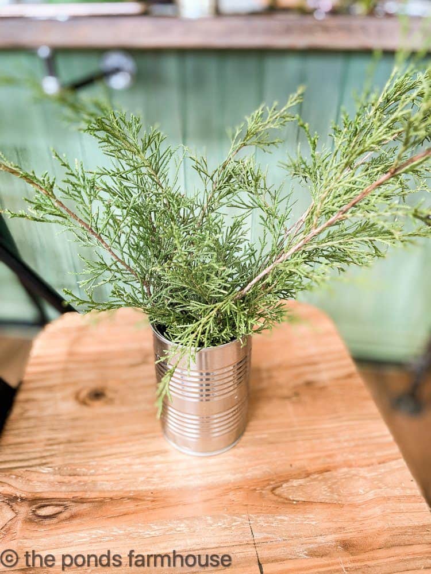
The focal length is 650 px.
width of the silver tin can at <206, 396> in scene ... 7.7 cm
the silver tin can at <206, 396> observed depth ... 53.2 cm
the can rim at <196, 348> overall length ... 7.5 cm
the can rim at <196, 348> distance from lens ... 48.6 cm
